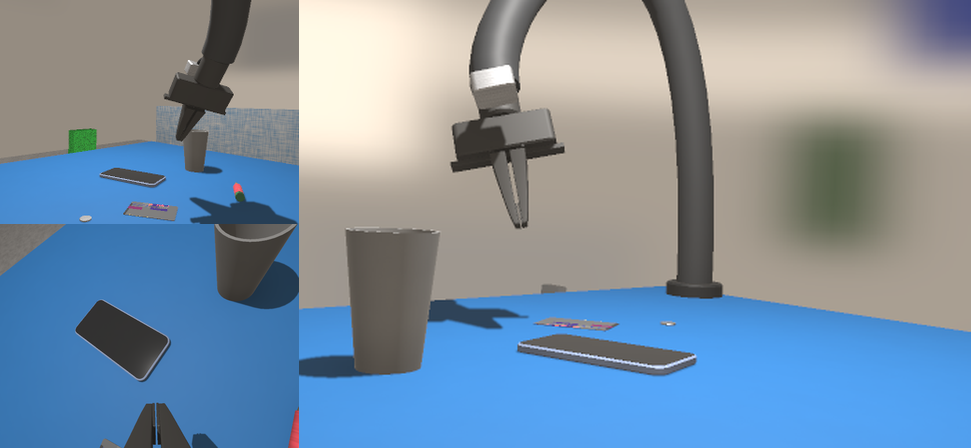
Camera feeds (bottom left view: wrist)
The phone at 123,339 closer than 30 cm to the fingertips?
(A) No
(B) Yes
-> (B) Yes
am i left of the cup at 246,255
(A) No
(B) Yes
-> (B) Yes
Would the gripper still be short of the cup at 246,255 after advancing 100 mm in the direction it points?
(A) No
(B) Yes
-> (A) No
